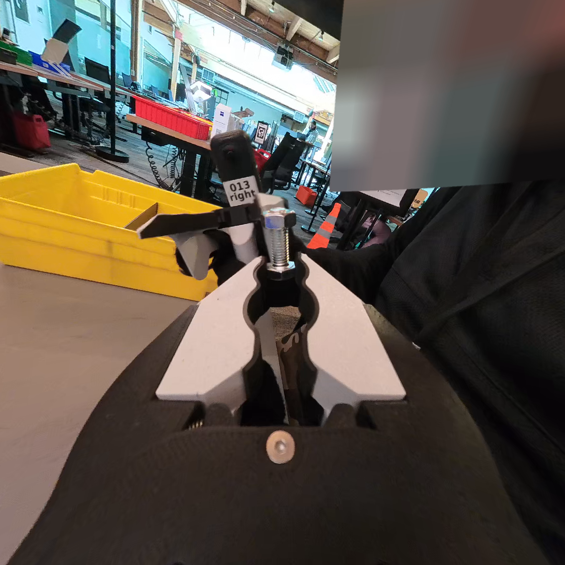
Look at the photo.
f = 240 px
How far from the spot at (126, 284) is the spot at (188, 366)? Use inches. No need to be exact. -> 14 in
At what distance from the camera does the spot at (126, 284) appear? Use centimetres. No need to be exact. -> 36 cm
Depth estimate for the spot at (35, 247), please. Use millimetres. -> 307 mm
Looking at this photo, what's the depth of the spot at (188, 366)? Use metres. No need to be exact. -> 0.07 m
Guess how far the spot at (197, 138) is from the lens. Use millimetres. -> 1594 mm
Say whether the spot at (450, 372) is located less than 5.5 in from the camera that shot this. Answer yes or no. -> no
